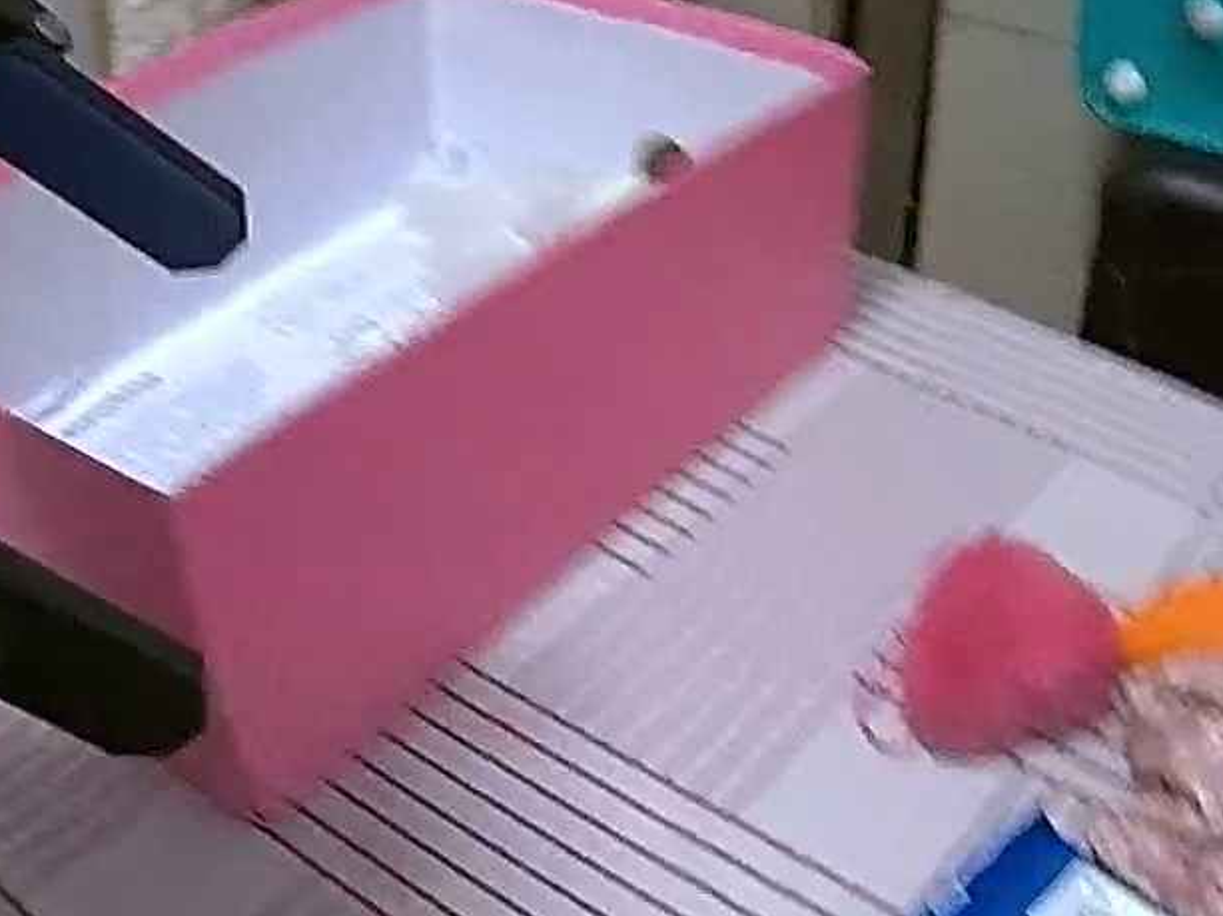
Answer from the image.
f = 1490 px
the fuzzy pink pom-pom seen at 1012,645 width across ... 56 millimeters
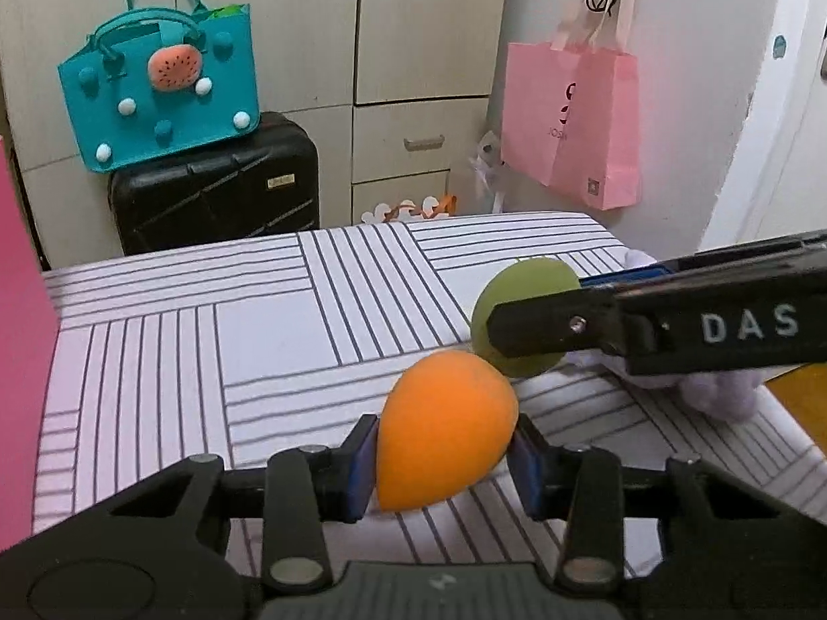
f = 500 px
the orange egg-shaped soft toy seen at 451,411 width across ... 36 millimeters
